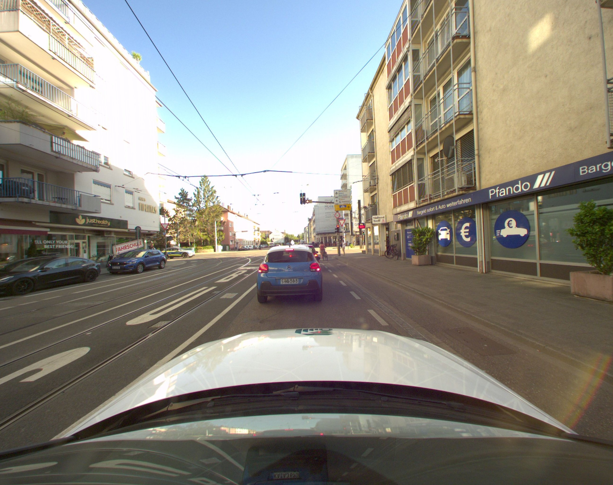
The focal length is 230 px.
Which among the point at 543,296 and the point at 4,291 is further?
the point at 4,291

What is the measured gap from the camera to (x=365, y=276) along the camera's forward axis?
9.75 meters

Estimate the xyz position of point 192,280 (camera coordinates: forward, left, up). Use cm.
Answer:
(1012, 520, -173)

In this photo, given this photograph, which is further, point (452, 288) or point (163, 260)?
point (163, 260)

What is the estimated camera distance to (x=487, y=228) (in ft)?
26.6

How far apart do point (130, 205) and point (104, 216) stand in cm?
314

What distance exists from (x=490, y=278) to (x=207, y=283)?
10043 mm

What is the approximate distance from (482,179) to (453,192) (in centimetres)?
97

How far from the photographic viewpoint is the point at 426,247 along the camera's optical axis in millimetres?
11674

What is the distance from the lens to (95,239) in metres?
18.7

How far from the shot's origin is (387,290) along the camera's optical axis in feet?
22.4

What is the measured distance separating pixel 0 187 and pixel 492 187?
831 inches

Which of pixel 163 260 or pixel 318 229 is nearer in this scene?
pixel 163 260

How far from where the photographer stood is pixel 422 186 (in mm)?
11209

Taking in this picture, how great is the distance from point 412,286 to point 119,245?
2467 centimetres

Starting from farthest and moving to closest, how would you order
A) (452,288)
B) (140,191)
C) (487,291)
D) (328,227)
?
(328,227) > (140,191) > (452,288) > (487,291)

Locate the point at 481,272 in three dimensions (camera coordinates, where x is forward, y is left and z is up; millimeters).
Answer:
(8232, -6140, -1104)

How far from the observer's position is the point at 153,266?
16.6 metres

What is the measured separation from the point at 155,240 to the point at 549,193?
6836 cm

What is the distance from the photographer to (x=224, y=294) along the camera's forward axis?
23.2 ft

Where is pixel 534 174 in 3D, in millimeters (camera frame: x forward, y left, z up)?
(5904, -5752, 1692)

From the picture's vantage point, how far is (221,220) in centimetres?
6870

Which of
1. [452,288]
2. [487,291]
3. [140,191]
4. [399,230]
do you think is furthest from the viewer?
[140,191]
